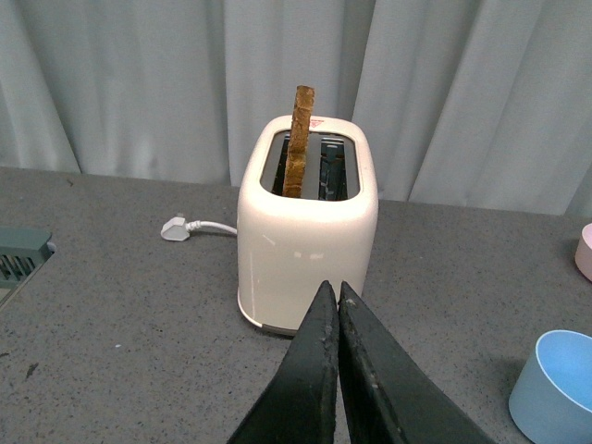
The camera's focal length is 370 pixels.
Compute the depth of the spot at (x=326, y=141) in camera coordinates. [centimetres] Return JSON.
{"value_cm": 42.4}
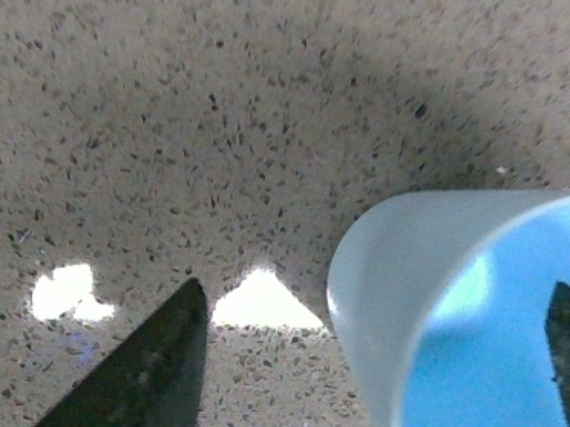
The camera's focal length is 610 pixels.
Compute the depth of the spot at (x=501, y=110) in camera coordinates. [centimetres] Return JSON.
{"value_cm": 19.1}
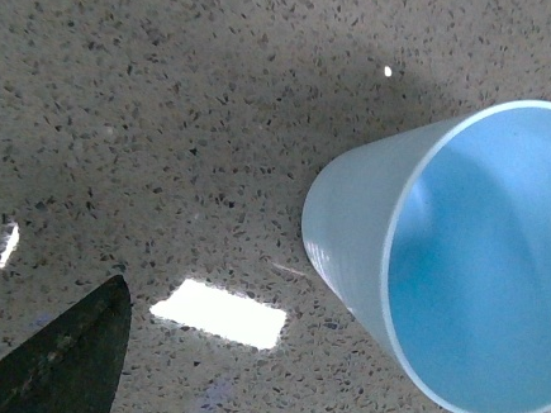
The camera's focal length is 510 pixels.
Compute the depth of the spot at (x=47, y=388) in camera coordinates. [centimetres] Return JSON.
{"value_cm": 7.3}
